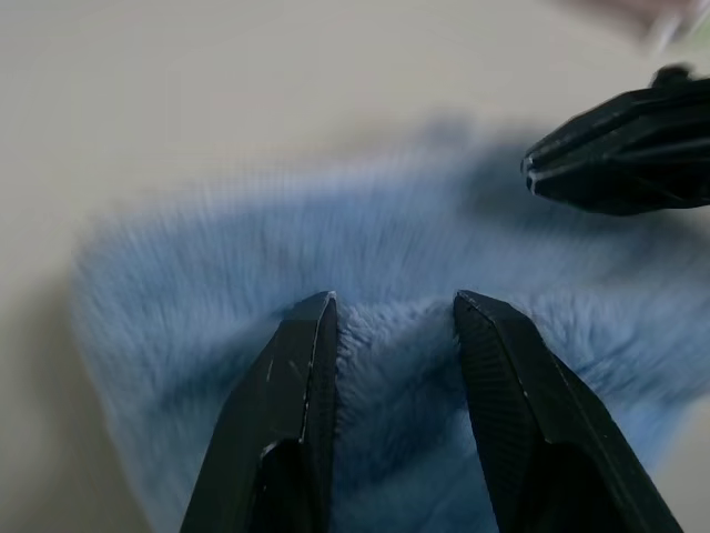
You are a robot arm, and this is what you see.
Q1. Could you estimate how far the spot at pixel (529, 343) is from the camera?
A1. 7.3 centimetres

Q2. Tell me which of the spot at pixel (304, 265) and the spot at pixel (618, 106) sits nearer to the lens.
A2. the spot at pixel (304, 265)

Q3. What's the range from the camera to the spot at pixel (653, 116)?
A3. 12.5 centimetres

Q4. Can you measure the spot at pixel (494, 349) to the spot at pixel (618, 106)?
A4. 10.3 centimetres

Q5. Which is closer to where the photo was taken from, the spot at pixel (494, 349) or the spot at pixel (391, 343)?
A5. the spot at pixel (494, 349)

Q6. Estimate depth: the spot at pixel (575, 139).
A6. 13.1 centimetres

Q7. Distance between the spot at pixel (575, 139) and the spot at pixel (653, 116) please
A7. 2.2 centimetres

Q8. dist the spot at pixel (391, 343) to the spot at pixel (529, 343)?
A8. 3.2 centimetres

